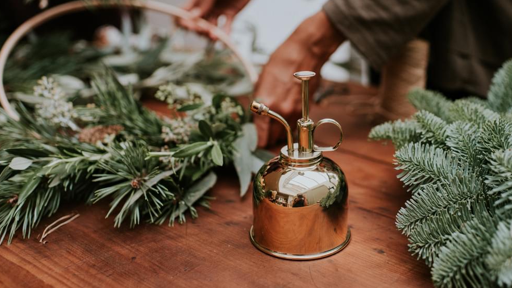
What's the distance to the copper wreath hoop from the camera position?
The camera is 82.5cm from the copper wreath hoop.
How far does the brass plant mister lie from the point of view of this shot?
Approximately 51.0cm.
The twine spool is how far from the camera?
Approximately 77.3cm.
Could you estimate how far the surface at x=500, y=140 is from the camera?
Looks like 50.1cm.
